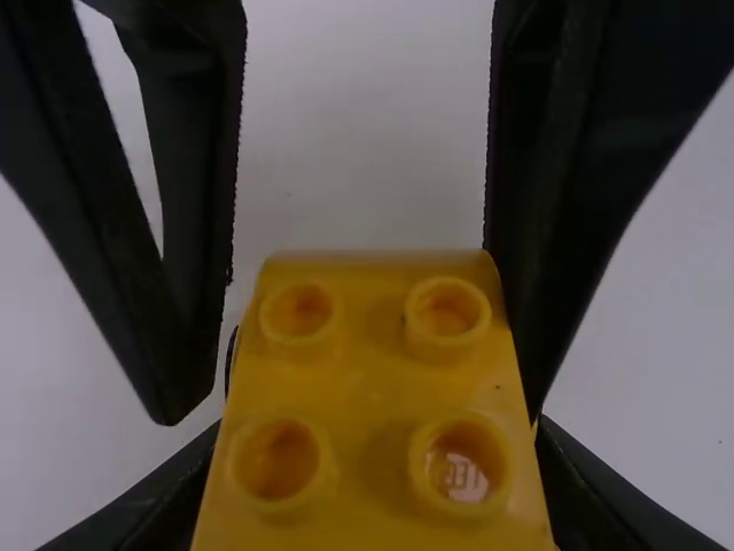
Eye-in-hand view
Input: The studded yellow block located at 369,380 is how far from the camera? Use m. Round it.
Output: About 0.06 m.
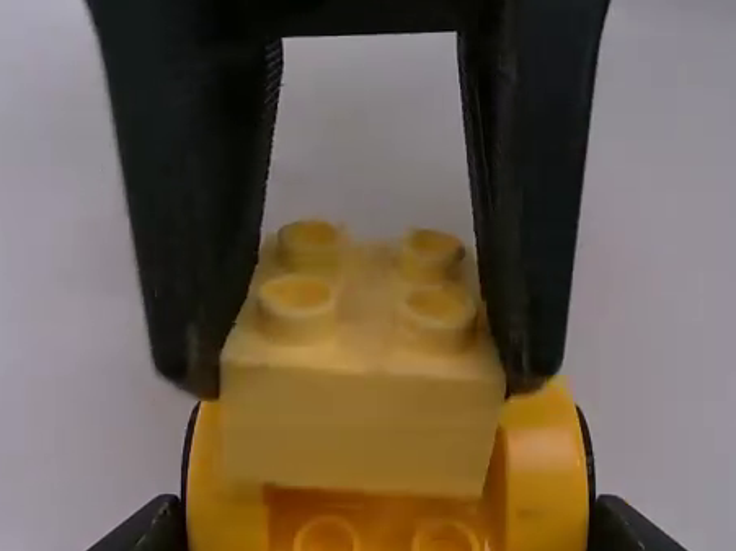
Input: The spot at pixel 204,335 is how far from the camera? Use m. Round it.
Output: About 0.07 m.
